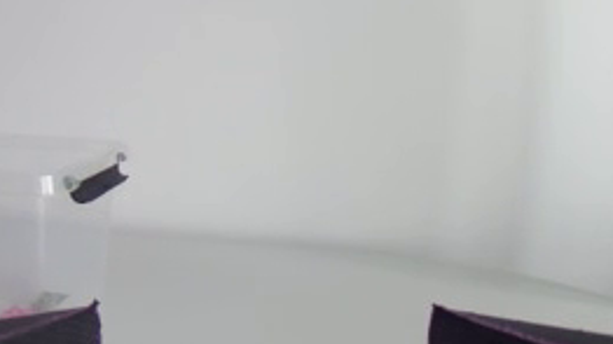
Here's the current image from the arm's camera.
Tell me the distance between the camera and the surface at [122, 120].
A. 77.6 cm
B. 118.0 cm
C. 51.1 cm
A.
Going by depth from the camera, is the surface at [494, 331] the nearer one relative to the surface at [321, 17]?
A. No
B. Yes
B.
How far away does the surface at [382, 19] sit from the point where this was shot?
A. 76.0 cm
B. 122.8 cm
A.
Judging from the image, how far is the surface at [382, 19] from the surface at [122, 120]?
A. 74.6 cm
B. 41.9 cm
B.
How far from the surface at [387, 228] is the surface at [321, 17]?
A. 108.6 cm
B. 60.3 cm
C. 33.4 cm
C.
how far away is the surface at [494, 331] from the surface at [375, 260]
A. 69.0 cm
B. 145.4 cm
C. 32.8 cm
A.
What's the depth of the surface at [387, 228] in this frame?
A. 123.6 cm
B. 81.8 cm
B.
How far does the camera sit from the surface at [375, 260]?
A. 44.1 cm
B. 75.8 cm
B.
